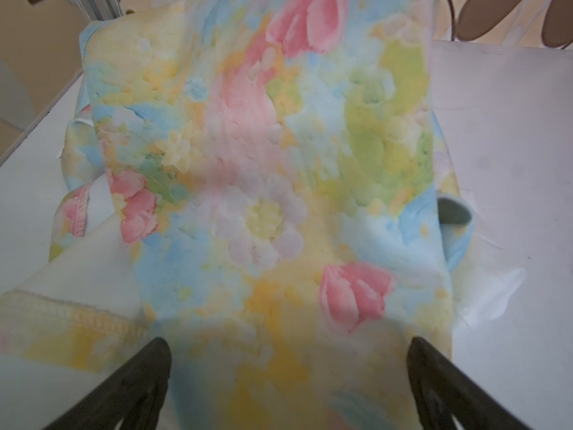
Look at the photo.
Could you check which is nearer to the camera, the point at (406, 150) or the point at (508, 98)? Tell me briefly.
The point at (406, 150) is nearer the lens.
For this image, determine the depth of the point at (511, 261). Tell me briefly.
The camera is 128 mm from the point at (511, 261).
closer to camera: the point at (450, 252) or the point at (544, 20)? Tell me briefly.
The point at (450, 252), I think.
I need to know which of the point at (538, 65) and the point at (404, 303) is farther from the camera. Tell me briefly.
The point at (538, 65) is the more distant one.
